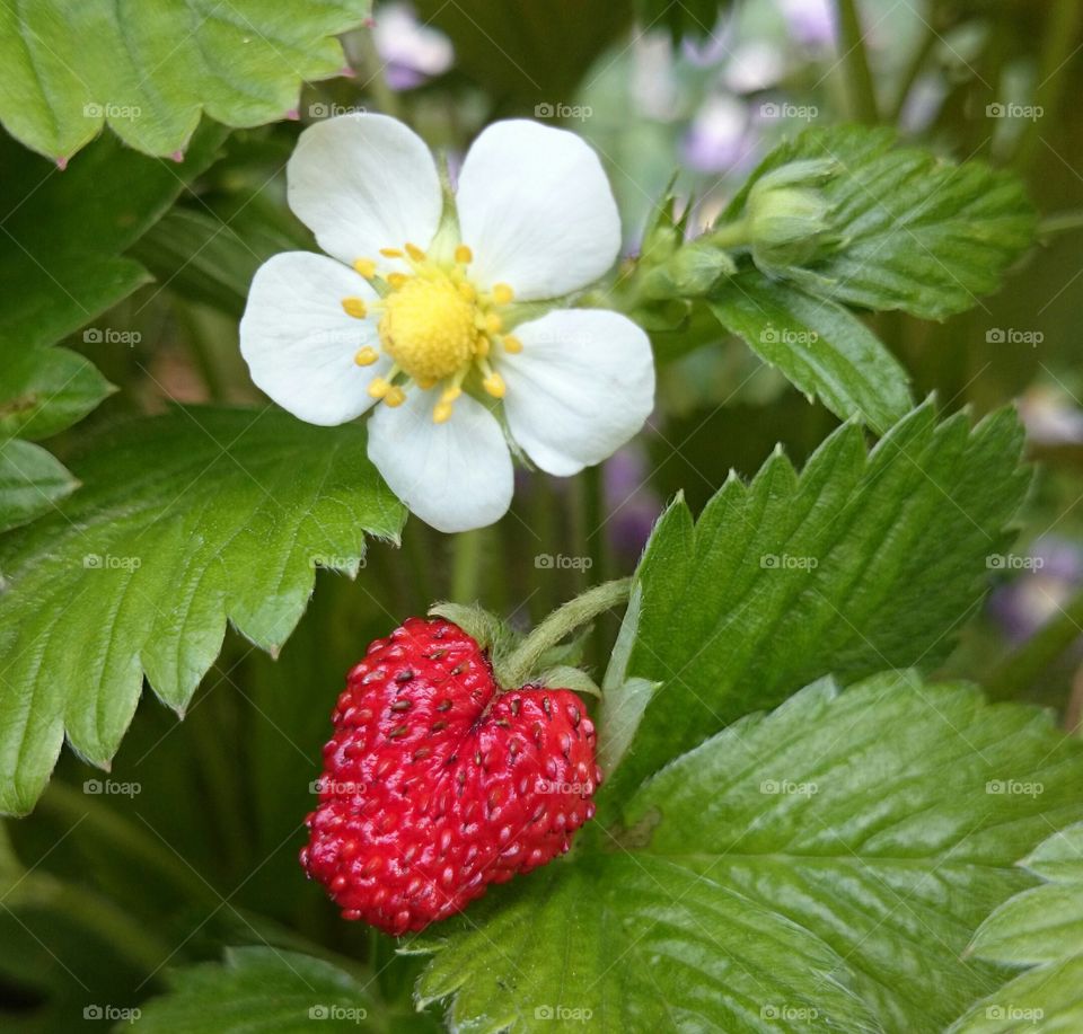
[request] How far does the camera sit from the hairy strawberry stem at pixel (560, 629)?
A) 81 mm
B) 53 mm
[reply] A
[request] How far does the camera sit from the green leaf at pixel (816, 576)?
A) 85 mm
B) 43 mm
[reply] A
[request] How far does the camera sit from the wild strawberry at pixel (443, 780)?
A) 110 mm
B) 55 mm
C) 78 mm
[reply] C
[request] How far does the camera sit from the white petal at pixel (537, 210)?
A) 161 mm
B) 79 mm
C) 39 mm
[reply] B
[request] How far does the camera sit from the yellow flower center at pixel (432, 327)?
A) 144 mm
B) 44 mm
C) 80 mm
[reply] C
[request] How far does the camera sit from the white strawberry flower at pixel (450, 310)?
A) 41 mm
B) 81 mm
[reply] B
